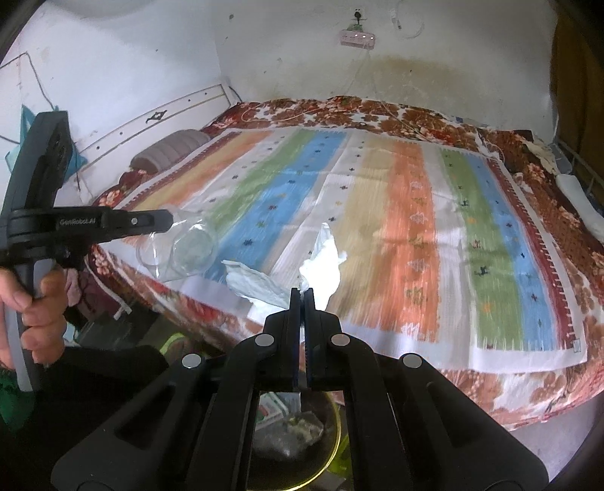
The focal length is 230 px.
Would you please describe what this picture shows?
A black gripper holds a crumpled white tissue above a container of rubbish, in front of a bed with a colourful striped cover, while a hand holds another black device at the left.
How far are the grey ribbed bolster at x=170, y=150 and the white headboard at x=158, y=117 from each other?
approx 13.2 inches
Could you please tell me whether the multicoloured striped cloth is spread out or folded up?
Spread out
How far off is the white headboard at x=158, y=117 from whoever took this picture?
The depth is 38.9 inches.
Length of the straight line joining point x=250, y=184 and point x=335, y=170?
roughly 9.7 inches
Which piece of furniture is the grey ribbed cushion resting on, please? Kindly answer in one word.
Bed
